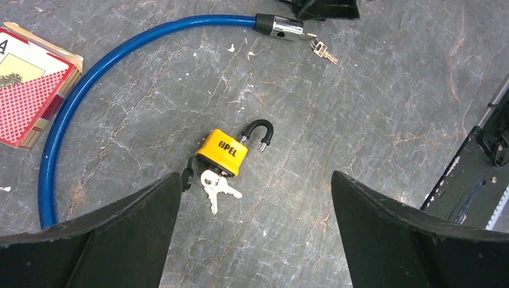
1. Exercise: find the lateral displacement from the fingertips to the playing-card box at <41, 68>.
Roughly 20 centimetres to the left.
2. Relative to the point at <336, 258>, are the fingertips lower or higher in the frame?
The fingertips are higher in the frame.
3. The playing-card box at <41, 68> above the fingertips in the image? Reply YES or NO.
YES.
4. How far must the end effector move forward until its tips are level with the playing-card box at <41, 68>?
I'd say 13 centimetres.
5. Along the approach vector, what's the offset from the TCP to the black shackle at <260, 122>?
About 13 centimetres, forward only.
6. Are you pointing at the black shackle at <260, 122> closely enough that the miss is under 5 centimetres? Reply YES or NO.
NO
